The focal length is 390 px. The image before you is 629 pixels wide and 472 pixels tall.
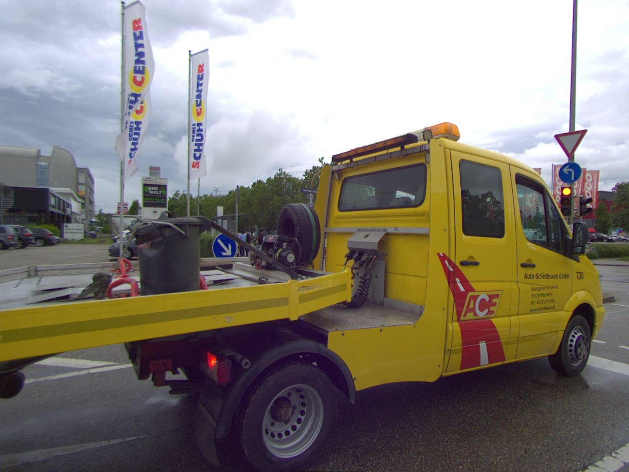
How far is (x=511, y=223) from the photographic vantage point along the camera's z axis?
3650 mm

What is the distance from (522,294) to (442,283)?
3.76 feet

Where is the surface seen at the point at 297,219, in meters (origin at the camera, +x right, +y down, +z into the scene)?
(-0.15, -0.14, 3.41)

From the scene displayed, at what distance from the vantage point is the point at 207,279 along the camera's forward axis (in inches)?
109

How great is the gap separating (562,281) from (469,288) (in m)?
1.62

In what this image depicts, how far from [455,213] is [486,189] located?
446 millimetres

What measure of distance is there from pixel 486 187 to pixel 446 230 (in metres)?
0.67

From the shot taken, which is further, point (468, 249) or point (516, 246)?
point (516, 246)

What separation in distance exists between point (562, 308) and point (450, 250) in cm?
191

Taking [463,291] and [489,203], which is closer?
[463,291]

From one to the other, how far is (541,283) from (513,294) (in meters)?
0.51

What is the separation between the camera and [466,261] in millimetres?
3226

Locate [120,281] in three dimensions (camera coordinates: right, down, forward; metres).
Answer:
(-1.24, 0.28, 2.51)

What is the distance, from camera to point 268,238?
3.30 m

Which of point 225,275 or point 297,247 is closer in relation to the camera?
point 225,275

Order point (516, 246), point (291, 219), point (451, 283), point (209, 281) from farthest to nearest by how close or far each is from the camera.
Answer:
point (516, 246)
point (291, 219)
point (451, 283)
point (209, 281)

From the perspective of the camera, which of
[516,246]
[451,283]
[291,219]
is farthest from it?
[516,246]

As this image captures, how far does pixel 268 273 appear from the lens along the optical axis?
3.05m

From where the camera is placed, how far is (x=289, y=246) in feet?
11.3

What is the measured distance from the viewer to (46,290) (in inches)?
118

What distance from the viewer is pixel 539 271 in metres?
3.85

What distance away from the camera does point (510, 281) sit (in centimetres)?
361

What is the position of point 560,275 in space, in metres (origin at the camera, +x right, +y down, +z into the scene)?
(2.64, 0.41, 4.10)
